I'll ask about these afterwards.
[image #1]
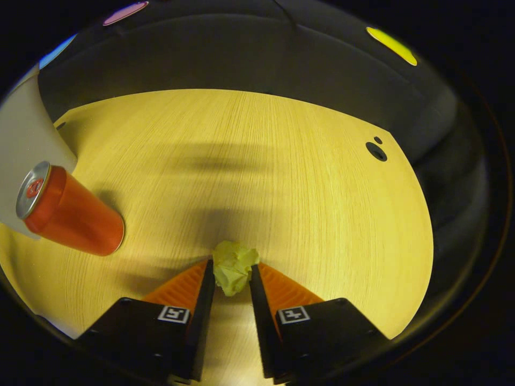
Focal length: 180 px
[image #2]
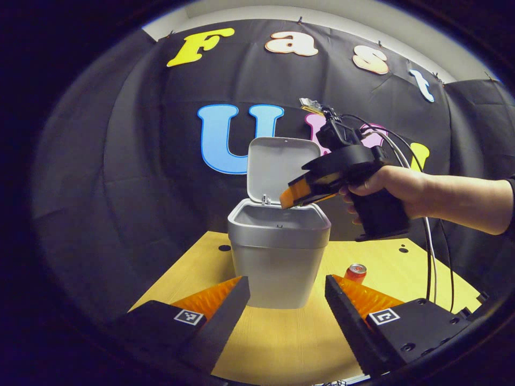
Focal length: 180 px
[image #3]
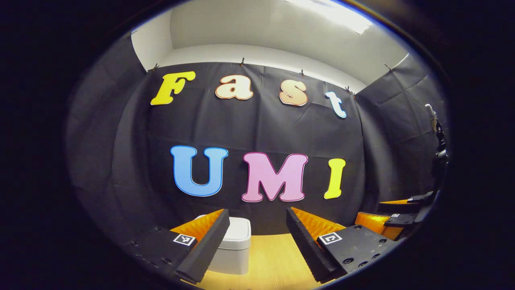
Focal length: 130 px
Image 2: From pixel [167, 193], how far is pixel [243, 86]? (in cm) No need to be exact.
62cm.

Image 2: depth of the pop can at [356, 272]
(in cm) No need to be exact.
38cm.

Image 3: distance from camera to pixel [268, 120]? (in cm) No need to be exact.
71cm.

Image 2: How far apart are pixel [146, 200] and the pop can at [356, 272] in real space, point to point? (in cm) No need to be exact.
93cm.

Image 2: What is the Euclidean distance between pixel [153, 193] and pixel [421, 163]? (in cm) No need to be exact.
133cm.

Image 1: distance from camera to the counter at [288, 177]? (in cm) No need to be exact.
20cm.

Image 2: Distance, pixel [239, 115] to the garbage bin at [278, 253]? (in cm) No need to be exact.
55cm.

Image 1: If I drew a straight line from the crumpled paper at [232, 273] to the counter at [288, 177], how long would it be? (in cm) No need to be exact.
13cm.

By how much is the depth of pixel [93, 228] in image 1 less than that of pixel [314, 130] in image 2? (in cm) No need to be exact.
49cm.

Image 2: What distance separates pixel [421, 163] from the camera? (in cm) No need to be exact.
53cm.

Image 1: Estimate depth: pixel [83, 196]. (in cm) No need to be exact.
7cm.

